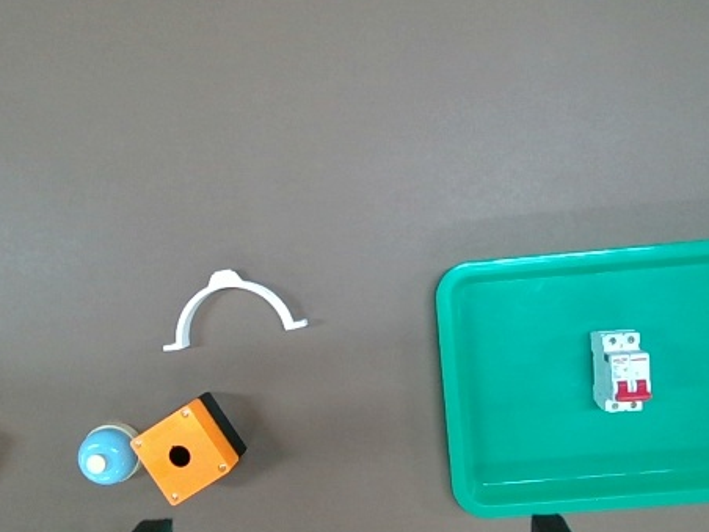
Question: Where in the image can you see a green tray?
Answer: [460, 383]

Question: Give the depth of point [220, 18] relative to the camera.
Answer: 64.0cm.

